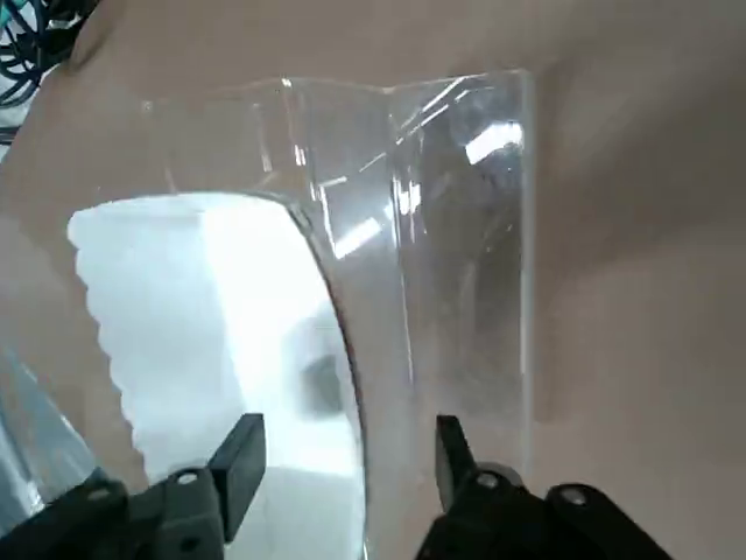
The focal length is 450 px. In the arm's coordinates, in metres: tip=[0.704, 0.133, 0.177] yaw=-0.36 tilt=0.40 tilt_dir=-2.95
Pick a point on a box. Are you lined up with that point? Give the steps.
Box: pixel (199, 350)
Spot straight below the gripper: (453, 282)
Gap right in the picture ≈ -0.090 m
Gap up in the picture ≈ 0.003 m
Picture right, in the arm's axes = (cos(yaw), sin(yaw)) = (cos(-0.36), sin(-0.36)) = (0.936, -0.352)
Picture up, in the arm's axes = (-sin(yaw), cos(yaw)) = (0.352, 0.936)
Move = gap right · picture right + gap up · picture up = -0.090 · (0.936, -0.352) + 0.003 · (0.352, 0.936) = (-0.083, 0.034) m
New position = tip + move = (0.704, 0.133) + (-0.083, 0.034) = (0.621, 0.167) m
Distance to move = √((-0.083)² + 0.034²) = 0.090 m
Lined up (within 0.02 m)? 0.090 ≥ 0.02, so no
